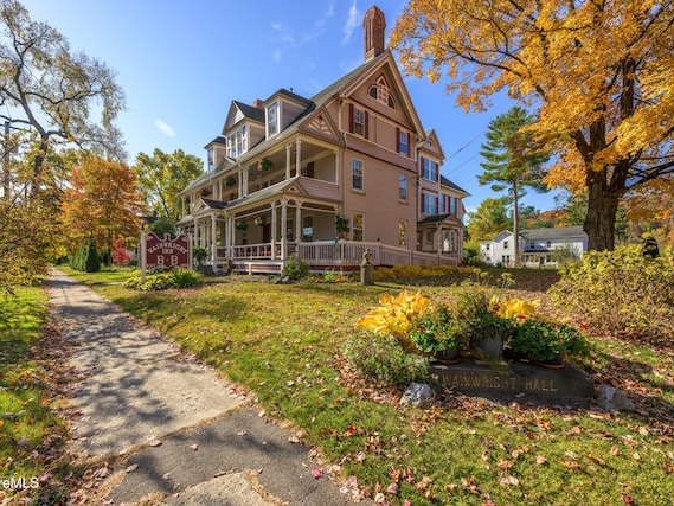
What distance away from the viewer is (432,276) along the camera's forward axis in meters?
15.0

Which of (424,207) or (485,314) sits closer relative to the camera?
(485,314)

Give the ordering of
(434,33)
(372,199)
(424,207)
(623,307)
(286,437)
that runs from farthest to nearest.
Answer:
(424,207), (372,199), (434,33), (623,307), (286,437)

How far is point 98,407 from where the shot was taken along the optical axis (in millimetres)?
3753

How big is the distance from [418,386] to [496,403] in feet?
2.92

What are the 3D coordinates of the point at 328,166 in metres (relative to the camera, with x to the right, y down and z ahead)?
(-0.50, -4.92, 17.44)

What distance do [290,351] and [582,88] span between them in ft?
32.6

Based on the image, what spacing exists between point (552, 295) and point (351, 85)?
1460 centimetres

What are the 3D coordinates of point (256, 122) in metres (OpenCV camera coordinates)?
(-5.14, -8.28, 19.35)

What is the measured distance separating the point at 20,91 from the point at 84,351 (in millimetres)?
21329

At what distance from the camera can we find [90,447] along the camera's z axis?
2.97 meters

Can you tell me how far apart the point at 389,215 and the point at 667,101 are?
43.9 feet

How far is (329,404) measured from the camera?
3531mm

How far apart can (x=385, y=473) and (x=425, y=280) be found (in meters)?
11.4

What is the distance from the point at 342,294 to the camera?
9487 mm

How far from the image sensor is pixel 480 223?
53398mm

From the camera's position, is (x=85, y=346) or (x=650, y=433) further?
(x=85, y=346)

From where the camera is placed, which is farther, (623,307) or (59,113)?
(59,113)

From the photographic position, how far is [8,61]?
16913 mm

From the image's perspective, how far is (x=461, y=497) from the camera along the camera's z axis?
2.37 metres

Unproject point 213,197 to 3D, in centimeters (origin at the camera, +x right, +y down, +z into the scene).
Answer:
(-932, -421, 2288)

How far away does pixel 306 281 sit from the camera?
12678 mm

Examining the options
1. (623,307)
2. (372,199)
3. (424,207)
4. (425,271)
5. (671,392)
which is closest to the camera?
(671,392)
